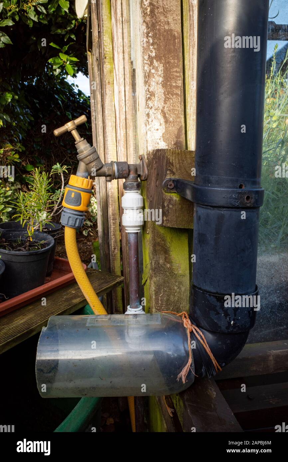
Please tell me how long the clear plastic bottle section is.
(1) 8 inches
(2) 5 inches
(1)
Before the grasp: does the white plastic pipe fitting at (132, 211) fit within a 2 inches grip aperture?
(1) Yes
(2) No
(1)
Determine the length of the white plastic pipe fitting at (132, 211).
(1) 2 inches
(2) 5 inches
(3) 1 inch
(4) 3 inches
(4)
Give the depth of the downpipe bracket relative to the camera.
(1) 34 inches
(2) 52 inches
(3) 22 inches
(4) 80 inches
(3)
